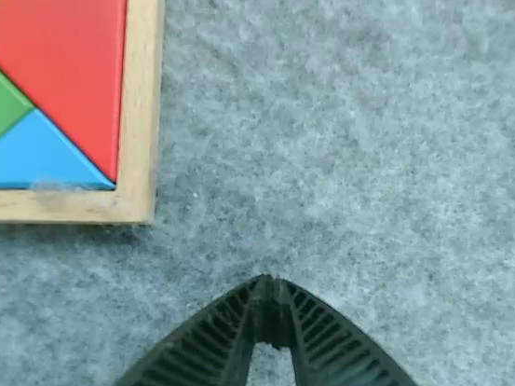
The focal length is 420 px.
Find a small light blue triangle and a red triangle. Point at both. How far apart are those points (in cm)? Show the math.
Small light blue triangle: pixel (33, 156), depth ≈ 12.4 cm
Red triangle: pixel (57, 33), depth ≈ 13.0 cm
Offset across the image ≈ 3.9 cm
Depth offset = 13.0 - 12.4 = 0.6 cm
Straight-line distance = √(offset across the image² + depth offset²) = √(3.9² + 0.6²) = 3.9 cm
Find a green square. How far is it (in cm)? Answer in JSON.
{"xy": [11, 104], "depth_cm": 12.5}
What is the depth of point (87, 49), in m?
0.130
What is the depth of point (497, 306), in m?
0.140
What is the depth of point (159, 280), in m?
0.130
